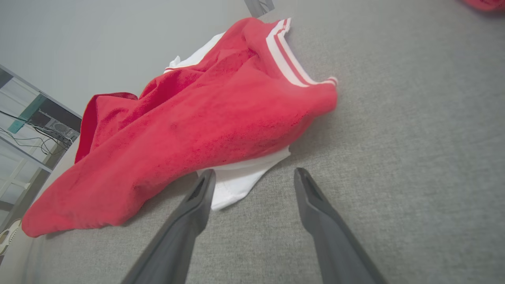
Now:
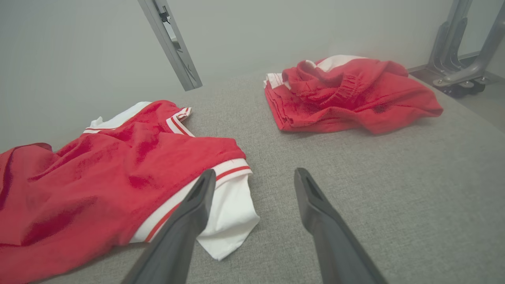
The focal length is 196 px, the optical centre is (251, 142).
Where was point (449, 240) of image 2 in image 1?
out of view
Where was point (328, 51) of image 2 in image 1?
out of view
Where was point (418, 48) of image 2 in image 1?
out of view
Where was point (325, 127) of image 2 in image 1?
out of view
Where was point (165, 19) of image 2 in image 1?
out of view
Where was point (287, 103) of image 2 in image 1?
out of view
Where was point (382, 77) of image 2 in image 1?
out of view
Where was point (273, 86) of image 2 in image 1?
out of view
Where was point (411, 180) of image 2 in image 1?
out of view
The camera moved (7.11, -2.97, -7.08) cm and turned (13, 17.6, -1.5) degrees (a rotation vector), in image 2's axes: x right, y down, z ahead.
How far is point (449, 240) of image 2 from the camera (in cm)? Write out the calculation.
Match in image 1: out of view, so can't triangulate
Depth ~ 12.4 cm
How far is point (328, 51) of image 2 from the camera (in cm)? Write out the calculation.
Match in image 1: out of view, so can't triangulate
Depth ~ 70.5 cm
